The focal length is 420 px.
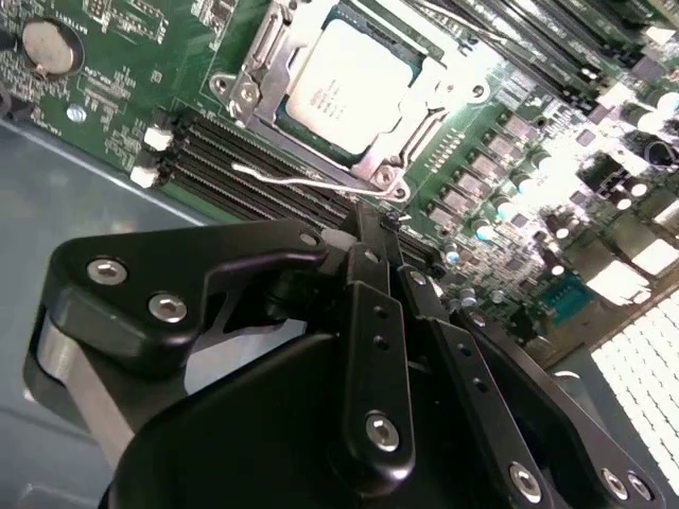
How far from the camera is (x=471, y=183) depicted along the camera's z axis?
19.2 cm

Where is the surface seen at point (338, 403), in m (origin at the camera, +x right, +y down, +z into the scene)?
(0.000, 0.024, 0.067)

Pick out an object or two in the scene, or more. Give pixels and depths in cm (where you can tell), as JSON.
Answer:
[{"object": "thin wire locking lever", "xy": [302, 183]}, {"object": "cpu cover", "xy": [424, 95], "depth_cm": 17.2}]

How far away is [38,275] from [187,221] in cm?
11.3

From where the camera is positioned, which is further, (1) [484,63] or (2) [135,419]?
(1) [484,63]

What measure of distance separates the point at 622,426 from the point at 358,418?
168mm

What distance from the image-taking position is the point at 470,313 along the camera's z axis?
0.12 meters

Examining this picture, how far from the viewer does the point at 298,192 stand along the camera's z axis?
0.20 metres

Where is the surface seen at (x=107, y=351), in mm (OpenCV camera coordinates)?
(-37, 16, 67)

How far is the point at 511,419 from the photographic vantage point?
0.08 m

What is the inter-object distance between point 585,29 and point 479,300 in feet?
0.45

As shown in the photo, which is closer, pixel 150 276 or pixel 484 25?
pixel 150 276

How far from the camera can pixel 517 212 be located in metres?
0.20

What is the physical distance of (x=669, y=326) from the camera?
0.18 m

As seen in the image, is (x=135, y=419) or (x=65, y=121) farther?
(x=65, y=121)

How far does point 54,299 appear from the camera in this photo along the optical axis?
67 millimetres

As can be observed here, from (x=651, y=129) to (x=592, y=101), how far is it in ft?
0.12

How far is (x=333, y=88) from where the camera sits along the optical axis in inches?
6.72
